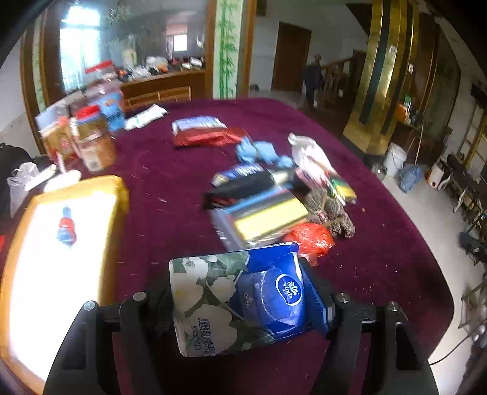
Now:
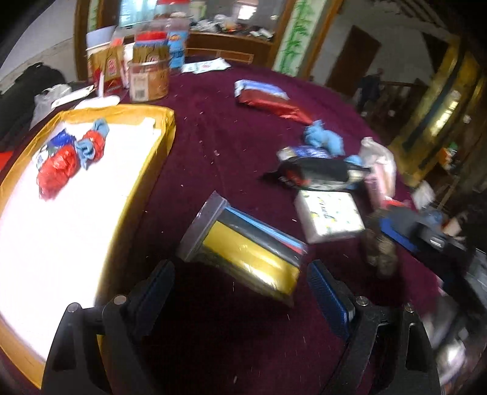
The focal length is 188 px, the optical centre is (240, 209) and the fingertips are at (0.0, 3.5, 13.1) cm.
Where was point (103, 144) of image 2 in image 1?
[74, 227]
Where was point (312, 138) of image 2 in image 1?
[243, 156]
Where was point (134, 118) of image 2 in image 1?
[93, 191]
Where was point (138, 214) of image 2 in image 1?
[114, 265]
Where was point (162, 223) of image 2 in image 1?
[131, 268]
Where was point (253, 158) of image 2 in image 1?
[193, 193]
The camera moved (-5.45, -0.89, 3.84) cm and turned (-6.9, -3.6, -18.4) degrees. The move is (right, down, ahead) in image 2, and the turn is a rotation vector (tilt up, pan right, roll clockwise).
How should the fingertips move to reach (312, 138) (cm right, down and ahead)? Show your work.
Match in image 1: (243, 156)
Lens distortion: too large to triangulate
Depth by eye ~ 26.9 cm
Right of the camera ~ 11.5 cm
Down from the camera ~ -11.4 cm
From the fingertips = (right, down, depth) - fingertips = (11.5, -11.4, 26.9) - (0.0, 3.5, 13.1) = (11.5, -14.9, 13.8) cm
Between the fingers? no
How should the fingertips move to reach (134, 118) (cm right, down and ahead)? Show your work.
Match in image 1: (93, 191)
Lens distortion: too large to triangulate
Depth by eye ~ 19.7 cm
Right of the camera ~ -14.1 cm
Down from the camera ~ -12.1 cm
From the fingertips = (right, down, depth) - fingertips = (-14.1, -12.1, 19.7) - (0.0, 3.5, 13.1) = (-14.1, -15.6, 6.6) cm
Between the fingers? no
